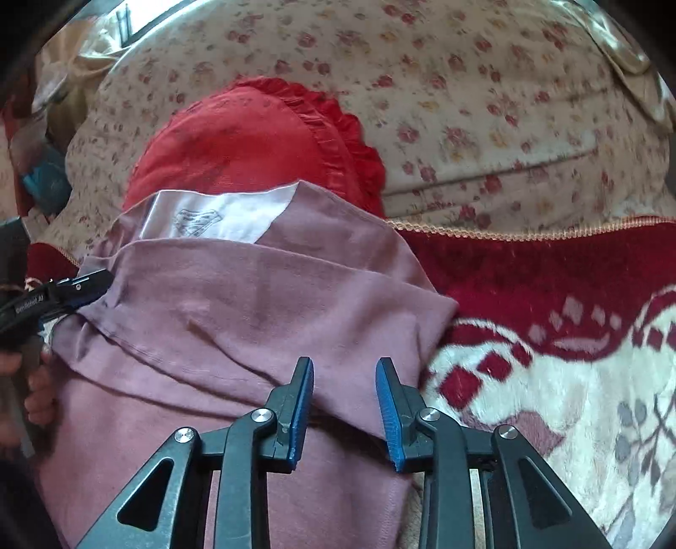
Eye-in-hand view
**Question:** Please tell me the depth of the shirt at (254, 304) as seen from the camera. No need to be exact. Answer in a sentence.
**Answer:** The shirt at (254, 304) has a depth from the camera of 0.18 metres.

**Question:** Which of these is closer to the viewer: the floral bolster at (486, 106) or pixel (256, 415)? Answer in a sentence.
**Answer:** Comparing how far the floral bolster at (486, 106) and pixel (256, 415) are from the camera, the nearer is pixel (256, 415).

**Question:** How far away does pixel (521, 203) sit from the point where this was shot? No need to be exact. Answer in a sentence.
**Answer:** The depth at pixel (521, 203) is 0.26 metres.

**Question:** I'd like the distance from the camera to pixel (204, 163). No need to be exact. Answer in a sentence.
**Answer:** Seen from the camera, pixel (204, 163) lies at a depth of 0.22 metres.

